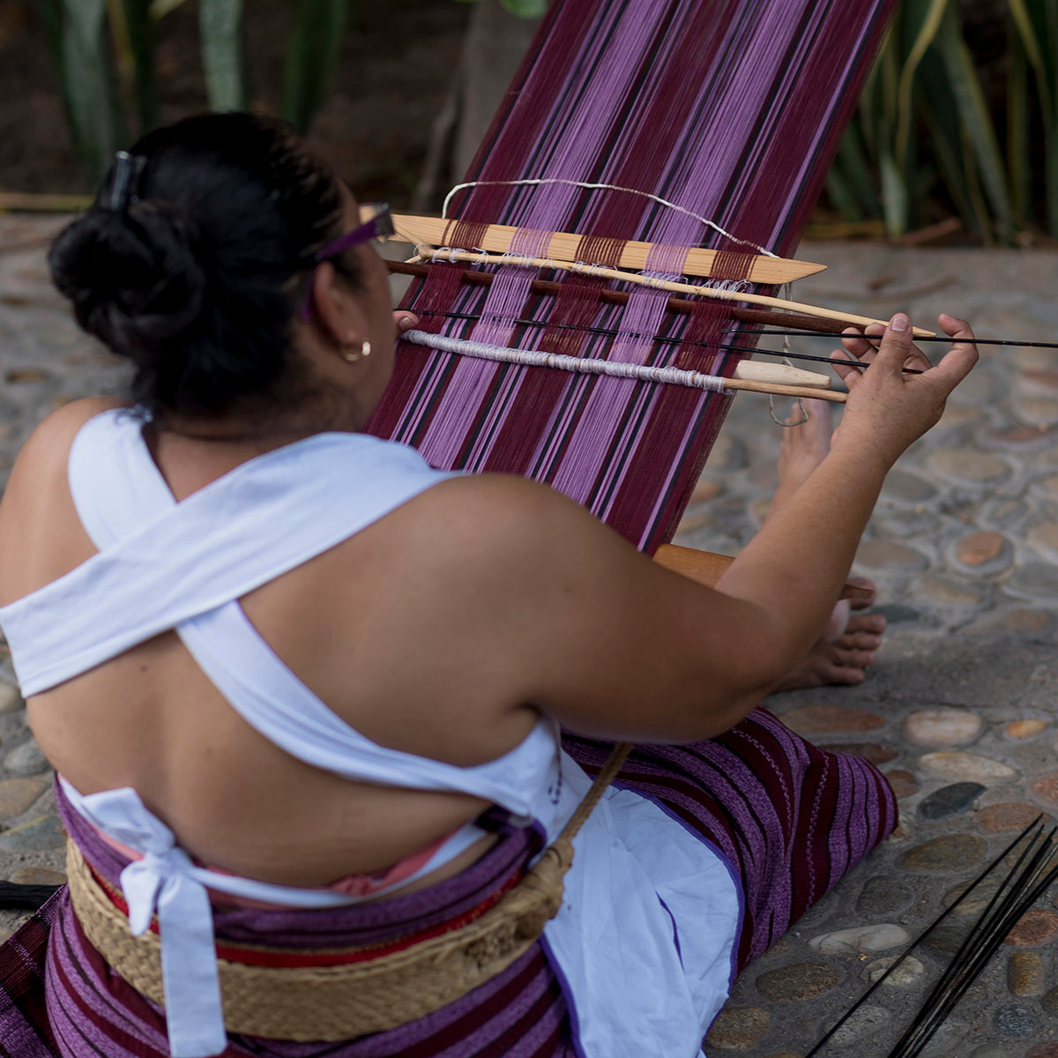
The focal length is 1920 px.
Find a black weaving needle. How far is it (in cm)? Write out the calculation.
Position in the image: (663, 339)
Opposite edges: (418, 313), (917, 372)
Apparent size = sqrt((917 - 418)**2 + (372 - 313)**2) = 502 px
Real size ~ 54.4 cm
Depth = focal length * real size / apparent size = 1920 * 54.4 / 502 = 208.1 cm
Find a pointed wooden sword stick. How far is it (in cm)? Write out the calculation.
Position in the image: (674, 305)
Opposite edges: (386, 263), (932, 334)
Apparent size = sqrt((932 - 386)**2 + (334 - 263)**2) = 551 px
Real size ~ 58.8 cm
Depth = focal length * real size / apparent size = 1920 * 58.8 / 551 = 204.9 cm
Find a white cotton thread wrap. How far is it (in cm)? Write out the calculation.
Position in the image: (568, 361)
Opposite edges: (400, 337), (724, 384)
Apparent size = sqrt((724 - 400)**2 + (384 - 337)**2) = 327 px
Real size ~ 35.6 cm
Depth = focal length * real size / apparent size = 1920 * 35.6 / 327 = 209.0 cm
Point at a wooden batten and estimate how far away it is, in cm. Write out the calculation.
Position in the image: (573, 242)
Opposite edges: (396, 227), (821, 271)
Apparent size = sqrt((821 - 396)**2 + (271 - 227)**2) = 427 px
Real size ~ 48.9 cm
Depth = focal length * real size / apparent size = 1920 * 48.9 / 427 = 219.9 cm
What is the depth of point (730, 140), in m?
2.21
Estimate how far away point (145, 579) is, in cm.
162.0
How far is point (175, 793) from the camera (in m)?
1.68
